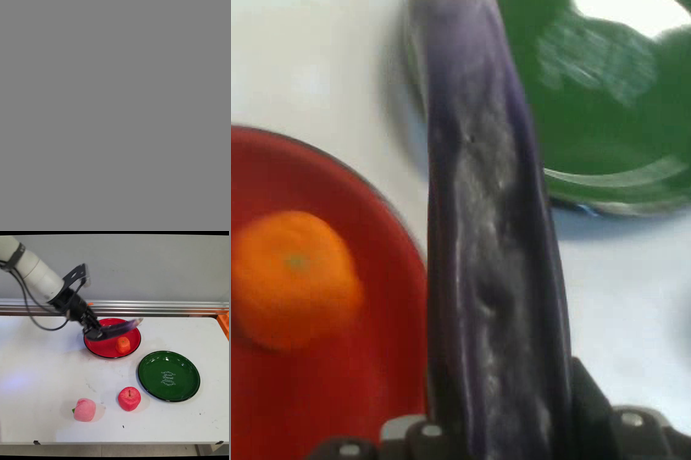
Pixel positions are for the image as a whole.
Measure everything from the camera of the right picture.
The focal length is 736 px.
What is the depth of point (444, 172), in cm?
17.7
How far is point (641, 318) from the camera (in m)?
0.383
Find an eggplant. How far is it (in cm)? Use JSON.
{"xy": [491, 266], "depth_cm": 16.9}
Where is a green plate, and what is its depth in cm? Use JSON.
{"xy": [639, 122], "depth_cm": 41.9}
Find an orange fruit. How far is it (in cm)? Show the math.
Pixel: (293, 276)
Edges: (267, 215), (311, 341)
Apparent size = √((311 − 267)² + (341 − 215)²) = 133 px
True size ≈ 6.5 cm
Depth = focal length × true size ÷ apparent size = 736 × 6.5 ÷ 133 = 36.0 cm
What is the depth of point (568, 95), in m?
0.424
